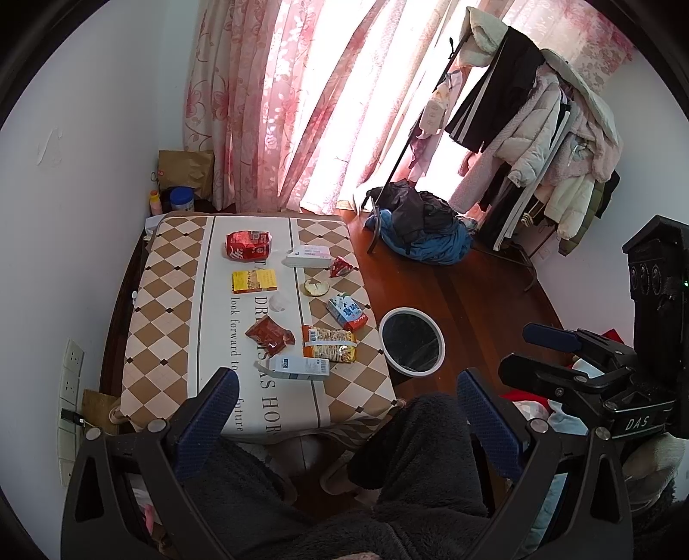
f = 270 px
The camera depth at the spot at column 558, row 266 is 159.4 cm.
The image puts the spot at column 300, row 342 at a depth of 53.9 cm.
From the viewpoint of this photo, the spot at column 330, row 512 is 65.0 cm away.
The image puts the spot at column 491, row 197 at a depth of 152.8 cm.
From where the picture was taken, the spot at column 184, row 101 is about 80.6 cm away.
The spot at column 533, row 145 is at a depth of 80.6 cm.
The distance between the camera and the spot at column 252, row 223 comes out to 70.2 cm.
